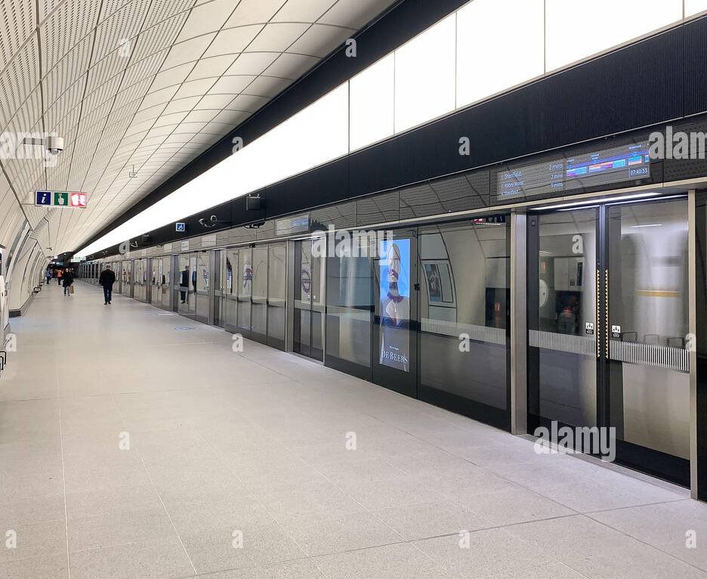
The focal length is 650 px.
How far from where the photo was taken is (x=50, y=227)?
91.0ft

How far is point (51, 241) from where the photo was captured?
1494 inches

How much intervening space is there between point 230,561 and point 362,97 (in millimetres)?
7170

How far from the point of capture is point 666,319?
5217 mm

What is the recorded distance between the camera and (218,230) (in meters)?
16.9

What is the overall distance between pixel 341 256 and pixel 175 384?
132 inches

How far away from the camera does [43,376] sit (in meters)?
9.74

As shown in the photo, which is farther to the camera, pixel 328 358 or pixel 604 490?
pixel 328 358

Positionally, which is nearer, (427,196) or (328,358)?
(427,196)

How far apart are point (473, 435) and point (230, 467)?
249cm

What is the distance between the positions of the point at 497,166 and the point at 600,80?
1.42 metres

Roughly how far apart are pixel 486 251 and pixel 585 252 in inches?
52.1

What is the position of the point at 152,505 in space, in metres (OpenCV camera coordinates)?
(-1.40, 1.50, 4.53)

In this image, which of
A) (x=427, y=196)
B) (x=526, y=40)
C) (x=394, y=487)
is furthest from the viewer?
(x=427, y=196)

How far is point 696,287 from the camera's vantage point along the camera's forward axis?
15.1 ft

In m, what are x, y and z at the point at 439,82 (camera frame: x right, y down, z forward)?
(1.00, -2.42, 7.53)

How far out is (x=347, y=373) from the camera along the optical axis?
10.4 m

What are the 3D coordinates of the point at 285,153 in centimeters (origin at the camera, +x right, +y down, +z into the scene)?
(-129, -259, 1232)

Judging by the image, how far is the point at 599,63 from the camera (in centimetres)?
526

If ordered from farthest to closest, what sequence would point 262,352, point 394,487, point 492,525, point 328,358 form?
point 262,352
point 328,358
point 394,487
point 492,525

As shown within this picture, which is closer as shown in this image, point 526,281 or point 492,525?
point 492,525

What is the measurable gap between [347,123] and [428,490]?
6378 mm

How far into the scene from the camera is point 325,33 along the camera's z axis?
9.48 metres
